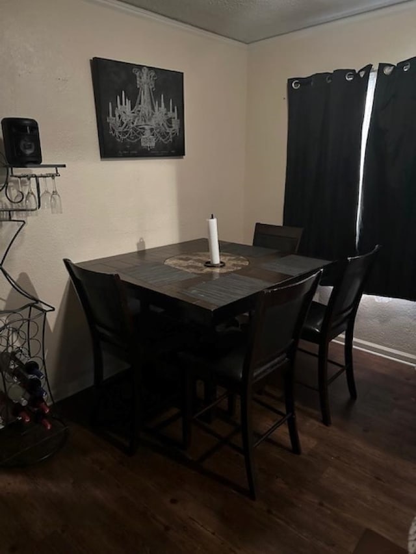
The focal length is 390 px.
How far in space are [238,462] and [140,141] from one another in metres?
1.92

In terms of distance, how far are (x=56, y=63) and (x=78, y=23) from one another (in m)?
0.26

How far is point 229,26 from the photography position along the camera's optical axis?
2664 mm

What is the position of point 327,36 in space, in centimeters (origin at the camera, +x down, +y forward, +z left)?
(-164, 264, -82)

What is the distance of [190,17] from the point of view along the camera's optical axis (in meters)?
2.50

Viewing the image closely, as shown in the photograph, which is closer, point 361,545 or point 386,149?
point 361,545

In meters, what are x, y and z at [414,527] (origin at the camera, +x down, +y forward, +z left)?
(0.62, 0.97, -0.51)

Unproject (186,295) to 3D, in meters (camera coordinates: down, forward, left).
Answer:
(0.08, 1.70, 0.09)

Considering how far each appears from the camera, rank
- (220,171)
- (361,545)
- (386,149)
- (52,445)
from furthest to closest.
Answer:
1. (220,171)
2. (386,149)
3. (52,445)
4. (361,545)

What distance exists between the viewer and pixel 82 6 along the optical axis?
2.08 m

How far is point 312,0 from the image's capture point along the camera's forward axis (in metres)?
2.28

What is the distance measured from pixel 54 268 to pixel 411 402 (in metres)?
2.23

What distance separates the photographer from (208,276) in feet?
6.48

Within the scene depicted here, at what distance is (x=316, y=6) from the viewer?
2.36 metres

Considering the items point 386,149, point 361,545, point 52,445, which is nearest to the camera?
point 361,545

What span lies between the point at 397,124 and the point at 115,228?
187 cm

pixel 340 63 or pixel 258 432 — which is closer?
pixel 258 432

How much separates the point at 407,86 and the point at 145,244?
6.22 feet

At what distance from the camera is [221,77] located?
2949mm

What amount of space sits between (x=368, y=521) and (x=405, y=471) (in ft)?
1.22

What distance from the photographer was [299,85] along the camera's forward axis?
283 centimetres

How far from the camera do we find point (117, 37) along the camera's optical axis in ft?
7.38
